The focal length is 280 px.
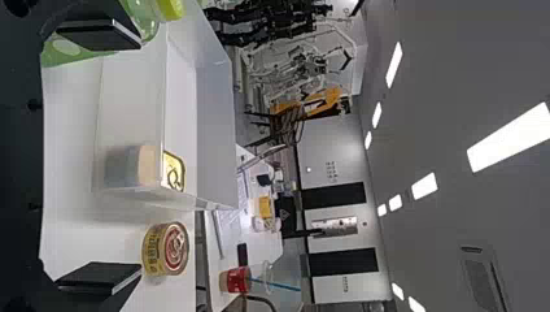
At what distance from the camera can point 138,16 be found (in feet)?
0.84
